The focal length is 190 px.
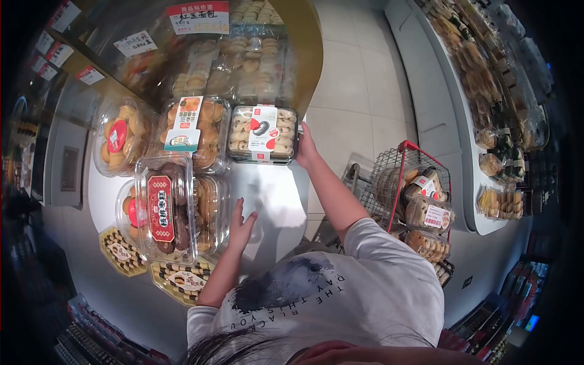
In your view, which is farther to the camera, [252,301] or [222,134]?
[222,134]

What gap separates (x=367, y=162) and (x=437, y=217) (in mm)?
964

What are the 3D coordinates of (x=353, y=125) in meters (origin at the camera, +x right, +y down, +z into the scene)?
(0.535, -0.433, 1.374)

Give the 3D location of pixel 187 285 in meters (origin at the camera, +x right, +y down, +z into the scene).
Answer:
(-0.313, 0.334, 0.465)

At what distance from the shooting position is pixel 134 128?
35.3 centimetres

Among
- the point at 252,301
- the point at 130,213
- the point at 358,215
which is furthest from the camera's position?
the point at 130,213

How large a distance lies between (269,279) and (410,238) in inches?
18.25

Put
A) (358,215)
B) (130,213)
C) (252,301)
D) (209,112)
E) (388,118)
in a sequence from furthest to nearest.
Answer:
(388,118)
(130,213)
(209,112)
(358,215)
(252,301)

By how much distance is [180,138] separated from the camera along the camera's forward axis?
1.366 feet

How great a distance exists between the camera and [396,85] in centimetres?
145.7

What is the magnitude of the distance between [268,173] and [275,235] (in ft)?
0.74

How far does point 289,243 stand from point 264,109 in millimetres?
460

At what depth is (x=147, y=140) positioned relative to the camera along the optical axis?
0.43 metres

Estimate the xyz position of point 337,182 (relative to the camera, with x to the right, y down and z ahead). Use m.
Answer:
(0.124, 0.007, 0.443)

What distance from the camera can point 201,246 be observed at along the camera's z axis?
411 mm

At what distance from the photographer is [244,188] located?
0.65 m

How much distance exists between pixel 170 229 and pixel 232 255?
15.0cm

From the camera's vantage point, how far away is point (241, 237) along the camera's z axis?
1.358ft

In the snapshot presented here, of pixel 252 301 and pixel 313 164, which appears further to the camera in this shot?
pixel 313 164

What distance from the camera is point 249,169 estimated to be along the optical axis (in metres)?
0.67

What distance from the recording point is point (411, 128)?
141.0 cm

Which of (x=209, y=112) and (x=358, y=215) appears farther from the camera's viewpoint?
(x=209, y=112)

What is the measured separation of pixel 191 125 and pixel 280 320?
1.499 ft
